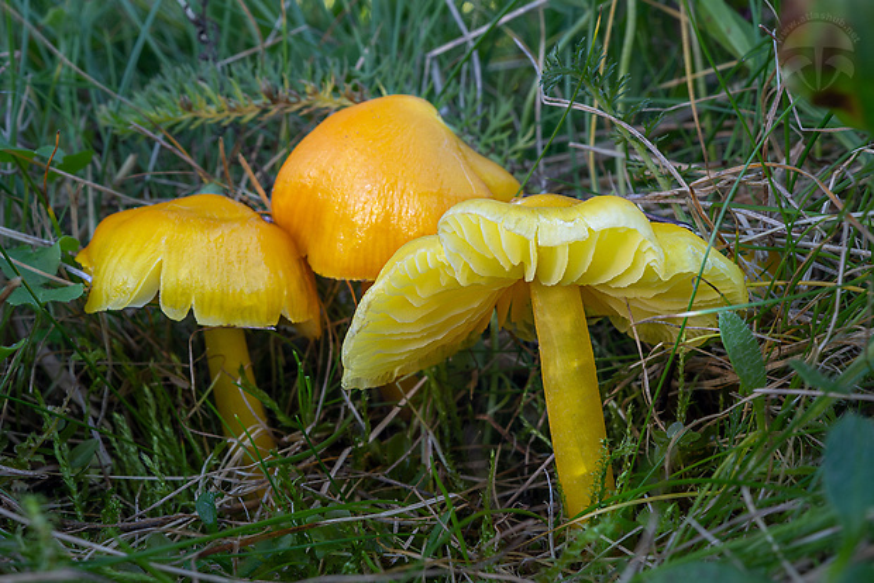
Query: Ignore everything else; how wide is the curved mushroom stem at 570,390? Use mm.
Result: 8 mm.
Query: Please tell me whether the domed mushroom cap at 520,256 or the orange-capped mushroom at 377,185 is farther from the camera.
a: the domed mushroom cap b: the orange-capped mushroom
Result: b
